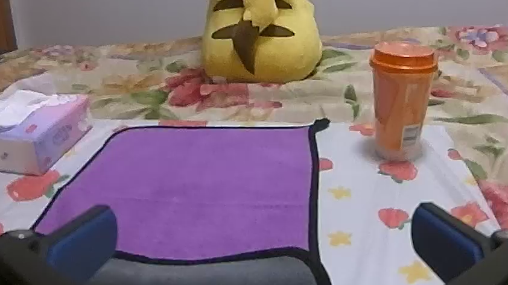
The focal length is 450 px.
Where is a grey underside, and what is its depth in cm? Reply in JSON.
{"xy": [269, 280], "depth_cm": 32.0}
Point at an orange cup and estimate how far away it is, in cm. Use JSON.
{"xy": [403, 68], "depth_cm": 48.6}
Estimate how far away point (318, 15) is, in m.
1.85
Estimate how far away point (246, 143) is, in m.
0.59
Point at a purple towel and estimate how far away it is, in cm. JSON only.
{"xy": [192, 196], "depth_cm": 47.6}
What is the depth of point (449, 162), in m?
0.52
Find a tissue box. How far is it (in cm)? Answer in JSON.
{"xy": [28, 149], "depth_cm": 51.0}
